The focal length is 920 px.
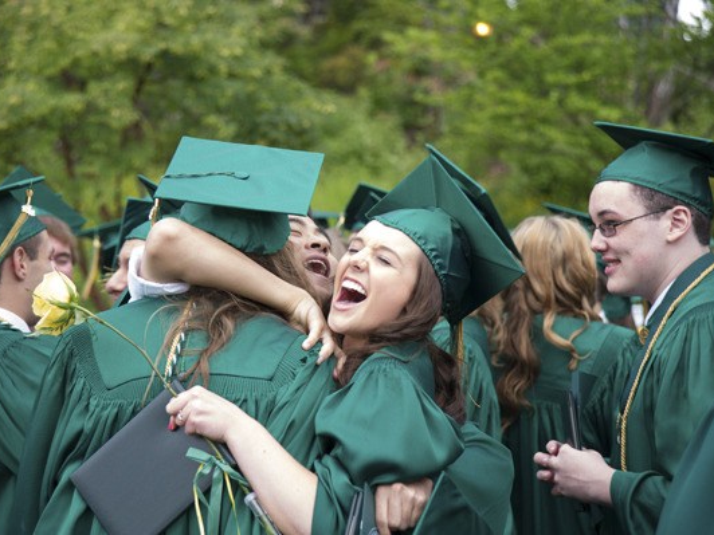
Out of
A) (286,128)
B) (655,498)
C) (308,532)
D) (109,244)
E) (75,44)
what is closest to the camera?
(308,532)

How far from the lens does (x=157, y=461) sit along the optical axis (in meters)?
2.60

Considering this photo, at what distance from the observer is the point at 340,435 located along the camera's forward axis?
2431 mm

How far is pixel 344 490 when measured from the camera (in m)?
2.42

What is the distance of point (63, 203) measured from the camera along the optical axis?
19.7ft

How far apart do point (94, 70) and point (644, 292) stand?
739 centimetres

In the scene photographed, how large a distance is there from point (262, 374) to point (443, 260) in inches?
26.0

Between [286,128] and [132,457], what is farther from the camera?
[286,128]

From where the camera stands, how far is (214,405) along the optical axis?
253cm

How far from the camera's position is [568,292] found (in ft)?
15.5

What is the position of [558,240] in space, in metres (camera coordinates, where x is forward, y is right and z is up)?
(4.74, 1.04, 0.14)

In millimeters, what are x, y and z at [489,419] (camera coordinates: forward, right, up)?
(4315, 621, -713)

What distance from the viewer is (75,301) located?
9.04ft

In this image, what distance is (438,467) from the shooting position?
2.44m

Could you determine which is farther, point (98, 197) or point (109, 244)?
point (98, 197)

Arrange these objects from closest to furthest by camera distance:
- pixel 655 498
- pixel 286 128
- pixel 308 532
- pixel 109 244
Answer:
pixel 308 532, pixel 655 498, pixel 109 244, pixel 286 128

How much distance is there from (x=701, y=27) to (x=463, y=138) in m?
6.88

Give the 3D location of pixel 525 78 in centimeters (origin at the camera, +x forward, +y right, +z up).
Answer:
(1239, 227, 255)

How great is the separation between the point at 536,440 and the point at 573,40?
7836 mm

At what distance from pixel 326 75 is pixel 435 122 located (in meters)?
3.13

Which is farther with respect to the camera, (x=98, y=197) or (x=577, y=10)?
(x=577, y=10)

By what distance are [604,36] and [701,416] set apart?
9520mm

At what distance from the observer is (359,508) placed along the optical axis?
2416 millimetres
